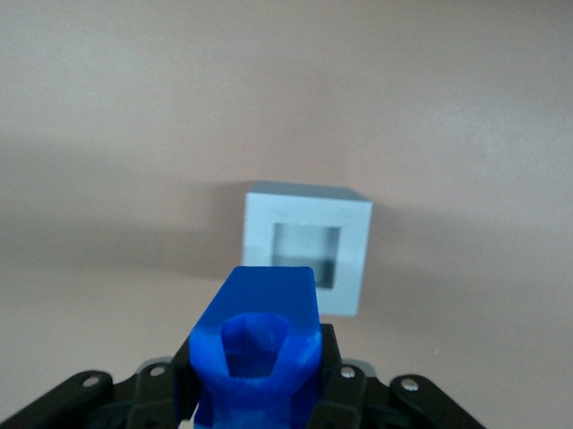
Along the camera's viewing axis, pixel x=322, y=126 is 31.4 cm out.
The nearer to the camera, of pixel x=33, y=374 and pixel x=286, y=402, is pixel x=286, y=402.
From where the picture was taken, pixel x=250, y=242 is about 25.2 cm away.
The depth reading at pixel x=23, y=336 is 34.2 cm.
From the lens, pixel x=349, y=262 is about 26.0 cm away.
